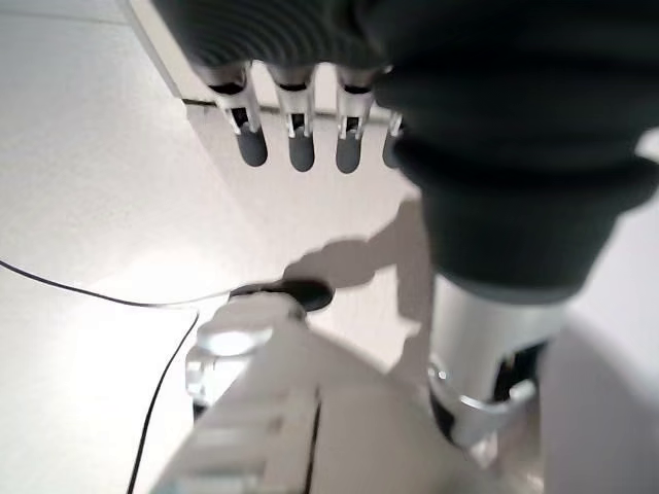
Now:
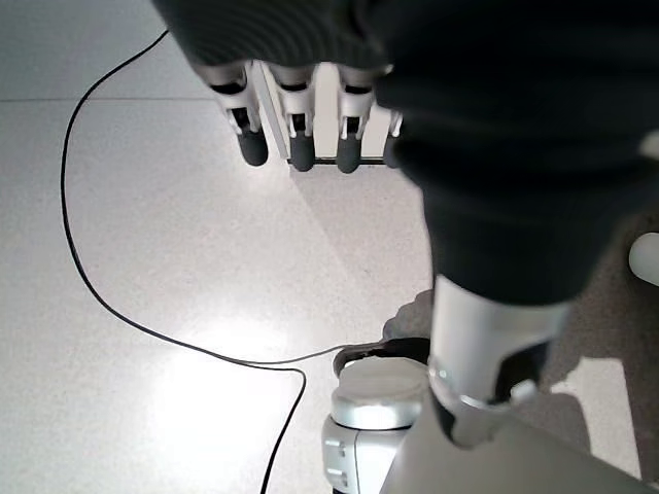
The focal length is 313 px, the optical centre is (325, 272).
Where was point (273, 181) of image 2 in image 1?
[167, 122]
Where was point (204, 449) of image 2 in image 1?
[97, 385]
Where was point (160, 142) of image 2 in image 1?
[33, 67]
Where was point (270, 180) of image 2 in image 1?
[163, 121]
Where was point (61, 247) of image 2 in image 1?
out of view
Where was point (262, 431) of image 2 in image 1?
[156, 366]
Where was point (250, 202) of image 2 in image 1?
[140, 143]
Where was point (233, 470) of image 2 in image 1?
[127, 402]
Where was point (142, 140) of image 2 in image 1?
[12, 64]
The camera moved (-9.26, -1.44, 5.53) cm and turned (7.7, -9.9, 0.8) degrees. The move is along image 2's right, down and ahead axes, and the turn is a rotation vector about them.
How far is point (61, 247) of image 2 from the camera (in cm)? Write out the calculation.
Match in image 1: out of view, so can't triangulate
Depth by eye: about 64.4 cm
